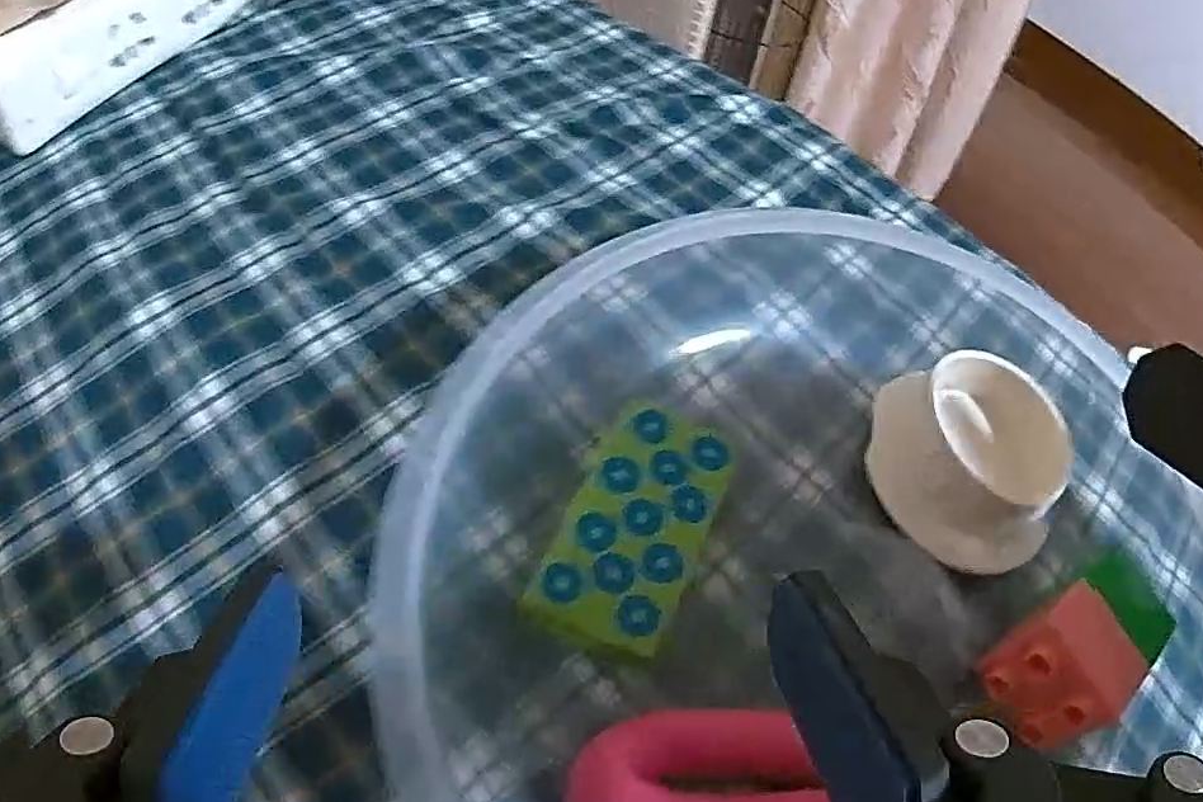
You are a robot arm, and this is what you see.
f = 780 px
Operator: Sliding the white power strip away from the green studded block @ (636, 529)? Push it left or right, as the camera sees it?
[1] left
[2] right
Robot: [1]
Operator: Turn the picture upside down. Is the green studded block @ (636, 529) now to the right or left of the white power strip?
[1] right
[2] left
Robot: [2]
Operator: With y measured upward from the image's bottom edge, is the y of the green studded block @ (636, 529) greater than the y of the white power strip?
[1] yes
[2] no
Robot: [2]
